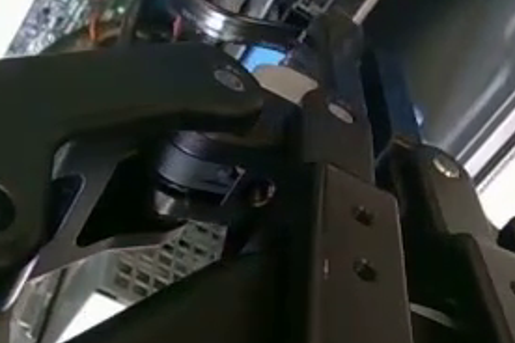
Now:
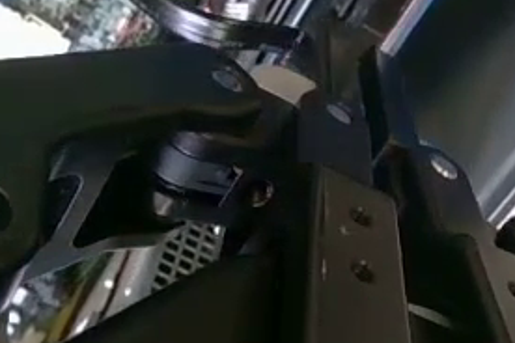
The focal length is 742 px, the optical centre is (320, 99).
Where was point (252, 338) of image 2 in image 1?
on the gripper
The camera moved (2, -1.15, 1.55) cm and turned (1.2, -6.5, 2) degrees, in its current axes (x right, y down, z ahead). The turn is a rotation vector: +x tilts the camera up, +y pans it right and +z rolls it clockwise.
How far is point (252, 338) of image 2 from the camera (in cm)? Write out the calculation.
Same point in image 1: it moves with the camera, so can't triangulate
Depth by eye ~ 8.1 cm
